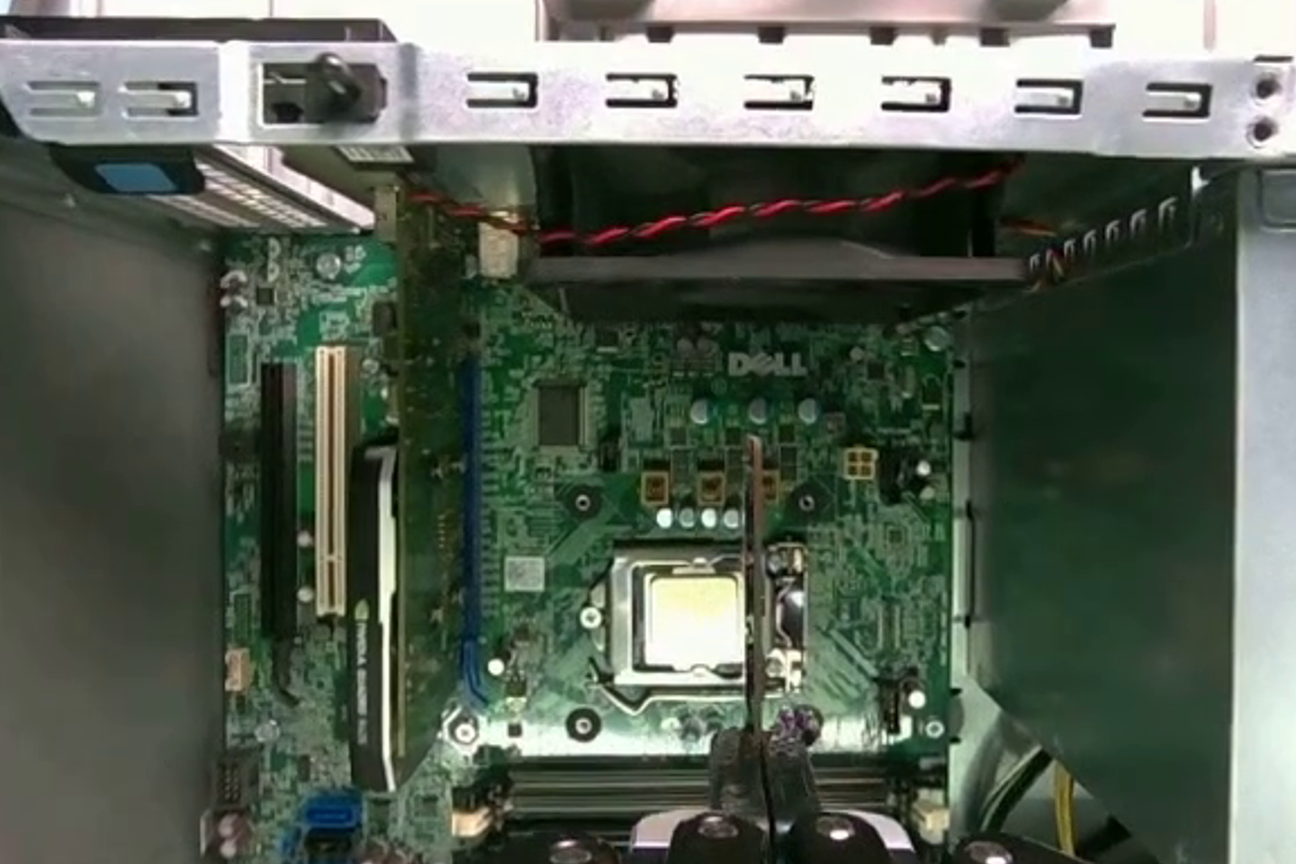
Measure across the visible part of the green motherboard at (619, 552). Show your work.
True size: about 24.2 cm
Opposite edges: (227, 557), (949, 548)
Size in the image = sqrt((949 - 227)^2 + (557 - 548)^2) = 722 px
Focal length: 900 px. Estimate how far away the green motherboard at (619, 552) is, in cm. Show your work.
Distance = focal length * true size / size in the image = 900 * 24.2 / 722 = 30.2 cm
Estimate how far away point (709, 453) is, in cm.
30.0
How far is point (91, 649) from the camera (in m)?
0.235
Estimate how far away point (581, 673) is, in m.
0.299
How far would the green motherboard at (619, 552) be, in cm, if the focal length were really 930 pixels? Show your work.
Distance = focal length * true size / size in the image = 930 * 24.2 / 722 = 31.2 cm
